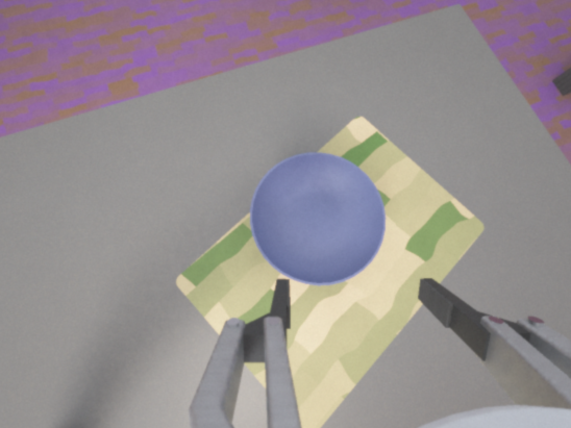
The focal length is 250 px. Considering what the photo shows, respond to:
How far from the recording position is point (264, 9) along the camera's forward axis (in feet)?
4.71

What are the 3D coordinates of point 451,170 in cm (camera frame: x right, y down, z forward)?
(26.8, -7.0, 40.6)

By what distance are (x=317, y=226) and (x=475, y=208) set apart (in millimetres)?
252

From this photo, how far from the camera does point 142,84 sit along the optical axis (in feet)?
4.21

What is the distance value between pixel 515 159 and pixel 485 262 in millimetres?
187

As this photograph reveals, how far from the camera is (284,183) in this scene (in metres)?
0.37

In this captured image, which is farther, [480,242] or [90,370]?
[480,242]

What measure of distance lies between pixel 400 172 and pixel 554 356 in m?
0.35

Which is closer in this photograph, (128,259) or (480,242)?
(128,259)

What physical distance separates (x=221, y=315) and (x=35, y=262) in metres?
0.26

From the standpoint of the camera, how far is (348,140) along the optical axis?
0.41m

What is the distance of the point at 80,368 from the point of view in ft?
1.04

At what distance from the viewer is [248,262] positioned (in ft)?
1.17

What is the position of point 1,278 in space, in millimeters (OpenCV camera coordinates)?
(-378, 86, 339)

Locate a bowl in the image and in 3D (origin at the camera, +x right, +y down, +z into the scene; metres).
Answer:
(318, 219), at (0.049, 0.008, 0.373)

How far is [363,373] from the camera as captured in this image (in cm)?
33.0

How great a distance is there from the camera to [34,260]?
0.35m
